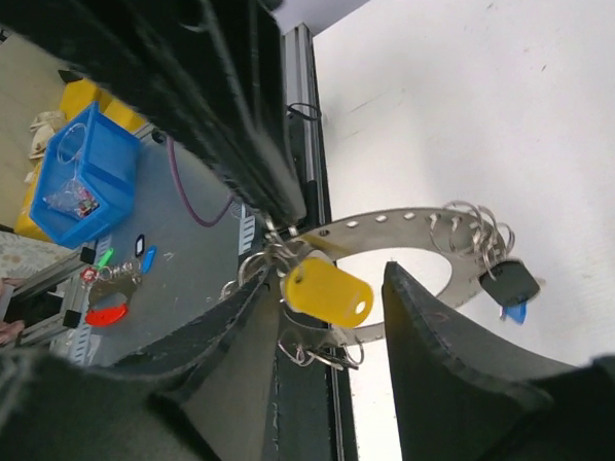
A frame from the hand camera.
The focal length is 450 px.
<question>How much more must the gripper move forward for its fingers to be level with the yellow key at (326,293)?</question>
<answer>1.0 centimetres.</answer>
